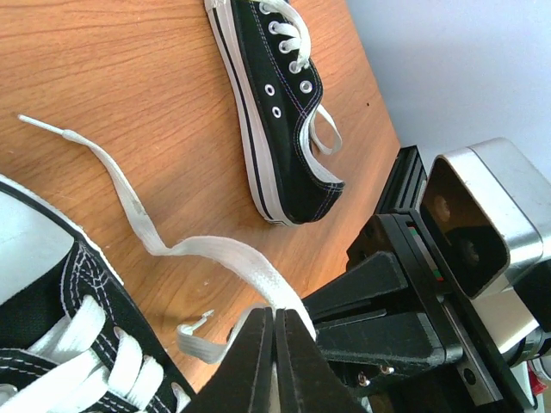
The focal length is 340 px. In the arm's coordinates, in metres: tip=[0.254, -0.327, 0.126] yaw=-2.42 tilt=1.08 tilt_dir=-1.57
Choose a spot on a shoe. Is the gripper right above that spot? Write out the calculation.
Shoe: pixel (263, 38)
Where the gripper would land: (130, 322)
Gap right in the image ~ 0.079 m
Gap up in the image ~ 0.206 m
Image right, in the arm's axes = (cos(yaw), sin(yaw)) = (cos(-2.42), sin(-2.42)) = (-0.751, -0.661)
Image up, in the arm's axes = (-sin(yaw), cos(yaw)) = (0.661, -0.751)
Move = gap right * image right + gap up * image up = 0.079 * (-0.751, -0.661) + 0.206 * (0.661, -0.751) = (0.077, -0.207) m
Goal = tip + move = (0.254, -0.327) + (0.077, -0.207) = (0.331, -0.534) m
Distance to move = sqrt(0.077**2 + (-0.207)**2) = 0.221 m
Lined up (within 0.02 m)? 0.221 >= 0.02, so no
